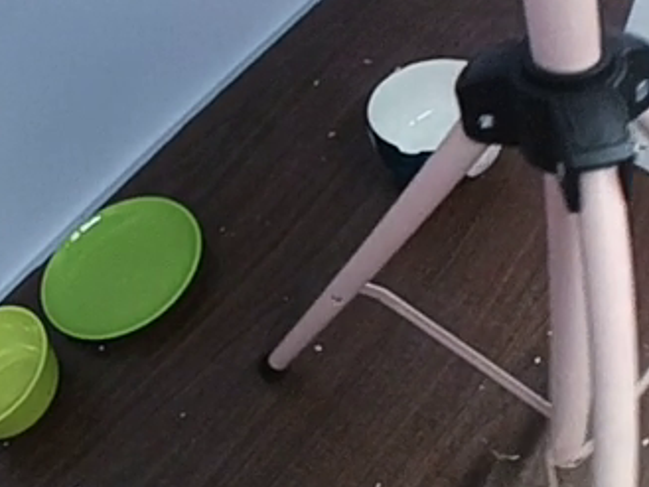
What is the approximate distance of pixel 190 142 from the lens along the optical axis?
65.9cm

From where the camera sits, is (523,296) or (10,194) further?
(10,194)

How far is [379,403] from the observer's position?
43.0cm

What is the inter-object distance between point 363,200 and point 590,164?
1.244 feet

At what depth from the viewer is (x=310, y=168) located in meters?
0.590

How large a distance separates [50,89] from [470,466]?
48.1 centimetres

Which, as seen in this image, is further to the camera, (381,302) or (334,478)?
(381,302)

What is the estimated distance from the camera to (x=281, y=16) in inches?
30.41

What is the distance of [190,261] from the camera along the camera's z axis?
21.08 inches

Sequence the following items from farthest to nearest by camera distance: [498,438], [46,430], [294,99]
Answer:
1. [294,99]
2. [46,430]
3. [498,438]

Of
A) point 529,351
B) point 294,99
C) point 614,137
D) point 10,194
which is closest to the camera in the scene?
point 614,137

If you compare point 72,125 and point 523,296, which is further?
point 72,125

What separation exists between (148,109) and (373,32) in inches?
10.24

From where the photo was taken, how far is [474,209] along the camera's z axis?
1.687 ft

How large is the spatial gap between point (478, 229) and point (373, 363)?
0.134 m

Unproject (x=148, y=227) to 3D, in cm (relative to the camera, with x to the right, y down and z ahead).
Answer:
(-15.5, -1.3, 57.4)

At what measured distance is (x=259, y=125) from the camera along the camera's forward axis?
0.647 meters

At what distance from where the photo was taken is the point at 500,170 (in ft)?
1.745

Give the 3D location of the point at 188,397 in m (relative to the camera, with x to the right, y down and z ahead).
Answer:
(-0.096, 0.112, 0.464)

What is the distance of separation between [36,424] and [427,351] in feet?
0.989

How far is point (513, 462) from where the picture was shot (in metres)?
0.381

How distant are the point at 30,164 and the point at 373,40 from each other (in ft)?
1.253

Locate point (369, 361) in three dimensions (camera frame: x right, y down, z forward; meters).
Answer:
(0.032, 0.081, 0.451)
